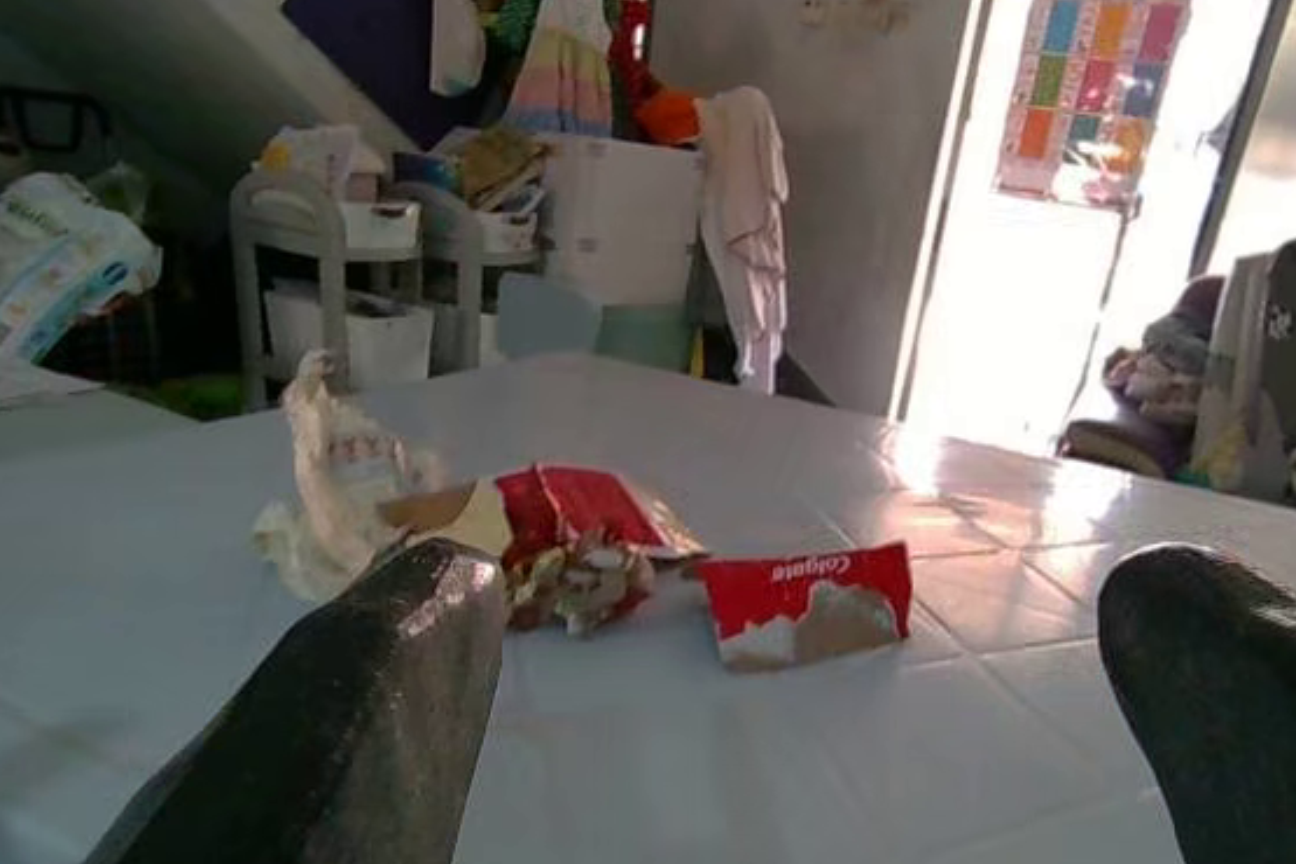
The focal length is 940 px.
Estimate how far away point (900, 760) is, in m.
0.377
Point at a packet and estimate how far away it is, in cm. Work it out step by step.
Location: (785, 612)
Edge pixels: (802, 557), (812, 661)
Span in pixels = sqrt((812 - 802)^2 + (661 - 557)^2) = 104 px
Actual span ≈ 5.0 cm
Distance from the camera = focal length * actual span / span in pixels = 940 * 5.0 / 104 = 45.2 cm
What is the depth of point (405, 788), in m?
0.072
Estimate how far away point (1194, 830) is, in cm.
8.5
